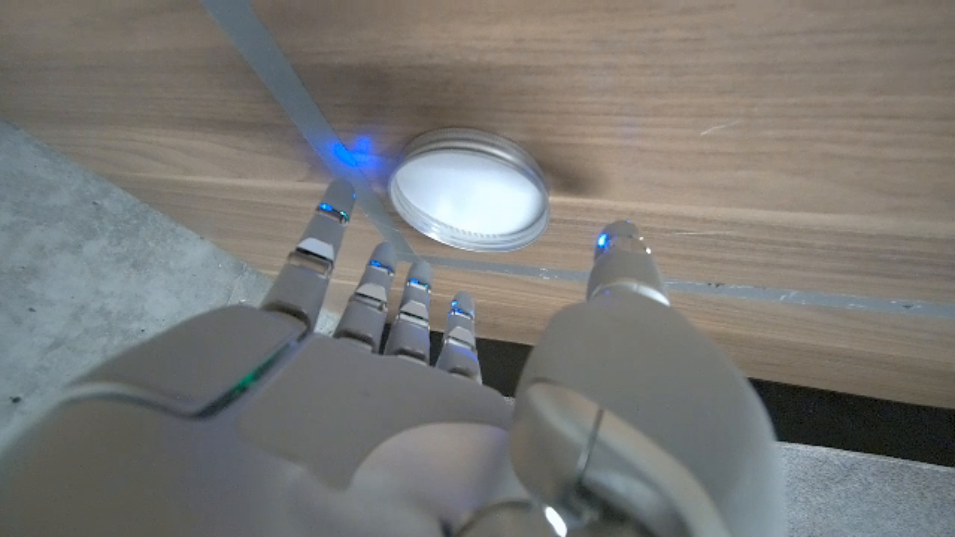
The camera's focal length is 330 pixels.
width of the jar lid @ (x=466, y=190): 8 centimeters
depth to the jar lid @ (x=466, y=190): 17 centimeters
